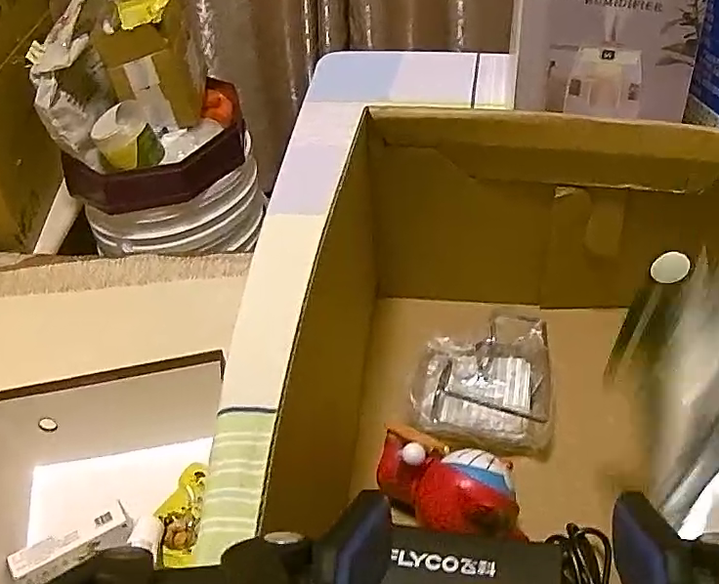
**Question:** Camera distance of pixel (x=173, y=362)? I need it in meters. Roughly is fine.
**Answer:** Approx. 0.65m.

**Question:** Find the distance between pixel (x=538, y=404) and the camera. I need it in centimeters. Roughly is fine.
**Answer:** Approx. 36cm.

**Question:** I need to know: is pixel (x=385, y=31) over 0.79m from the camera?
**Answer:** Yes.

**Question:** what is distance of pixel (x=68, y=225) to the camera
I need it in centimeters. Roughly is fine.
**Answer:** Approx. 113cm.

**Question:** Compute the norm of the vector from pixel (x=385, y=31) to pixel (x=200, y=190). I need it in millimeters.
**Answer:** Approx. 668mm.

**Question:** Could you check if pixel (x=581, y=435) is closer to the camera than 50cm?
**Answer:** Yes.

